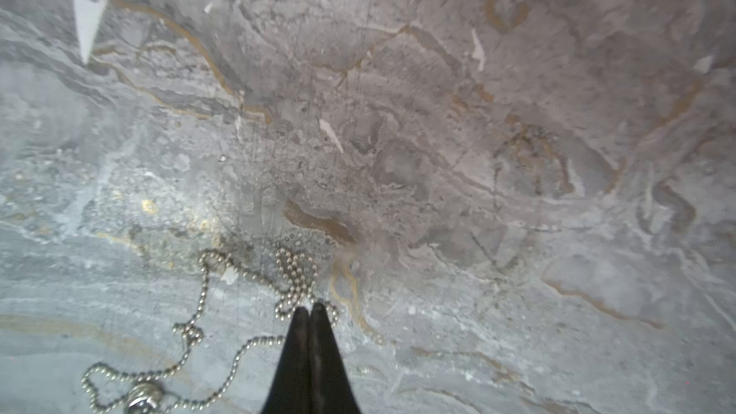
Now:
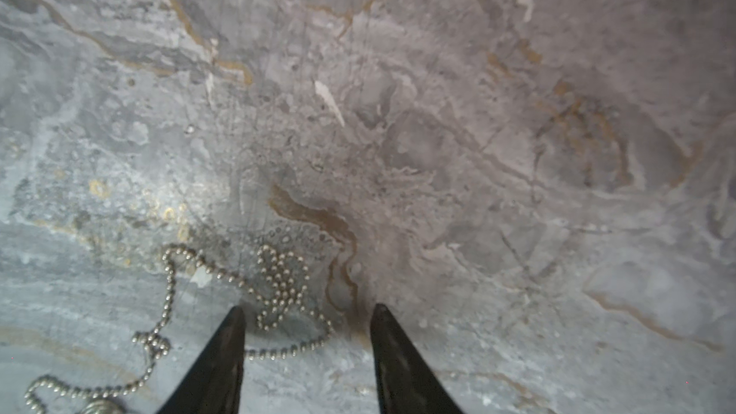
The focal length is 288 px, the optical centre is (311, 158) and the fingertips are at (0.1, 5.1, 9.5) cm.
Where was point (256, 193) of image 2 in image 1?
[274, 206]
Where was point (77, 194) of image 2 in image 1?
[132, 211]
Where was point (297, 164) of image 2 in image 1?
[306, 183]
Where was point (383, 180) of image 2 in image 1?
[375, 194]
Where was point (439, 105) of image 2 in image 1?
[416, 135]
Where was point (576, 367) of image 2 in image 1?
[542, 345]
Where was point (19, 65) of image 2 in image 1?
[92, 113]
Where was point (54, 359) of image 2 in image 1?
[106, 348]
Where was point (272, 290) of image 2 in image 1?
[287, 286]
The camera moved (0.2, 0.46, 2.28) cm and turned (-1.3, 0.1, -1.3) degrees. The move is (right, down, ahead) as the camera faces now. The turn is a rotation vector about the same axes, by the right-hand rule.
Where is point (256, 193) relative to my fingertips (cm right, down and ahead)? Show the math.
Match in image 1: (274, 206)
Lens distortion: small
Without the rotation = (274, 206) rotated by (1.3, -0.1, 1.3) degrees = (273, 198)
Parallax in x = 273 - 256 = 17 px
Pixels from centre = 273 - 311 = -38 px
Depth = (focal length * move right - pixels from centre * move ahead) / parallax = (288 * 0.2 - (-38) * 2.28) / 17 = (57.6 - (-86.64)) / 17 = 144.24 / 17 = 8.5 cm
Right of the camera = (x - centre x) * depth / focal length = (256 - 311) * 8.5 / 288 = -1.6 cm
Down from the camera = (y - centre y) * depth / focal length = (193 - 158) * 8.5 / 288 = 1.0 cm
Offset = (right, down, depth) - fingertips = (-1.6, 1.0, 8.5) - (0.1, 5.1, 9.5) = (-1.7, -4.1, -1.0) cm
Between the fingers? no
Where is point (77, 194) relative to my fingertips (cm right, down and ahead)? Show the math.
Match in image 1: (132, 211)
Lens distortion: small
Without the rotation = (132, 211) rotated by (1.3, -0.1, 1.3) degrees = (131, 200)
Parallax in x = 131 - 77 = 54 px
Pixels from centre = 131 - 311 = -180 px
Depth = (focal length * move right - pixels from centre * move ahead) / parallax = (288 * 0.2 - (-180) * 2.28) / 54 = (57.6 - (-410.4)) / 54 = 468 / 54 = 8.7 cm
Right of the camera = (x - centre x) * depth / focal length = (77 - 311) * 8.7 / 288 = -7.1 cm
Down from the camera = (y - centre y) * depth / focal length = (194 - 158) * 8.7 / 288 = 1.1 cm
Offset = (right, down, depth) - fingertips = (-7.1, 1.1, 8.7) - (0.1, 5.1, 9.5) = (-7.2, -4.0, -0.8) cm
Between the fingers? no
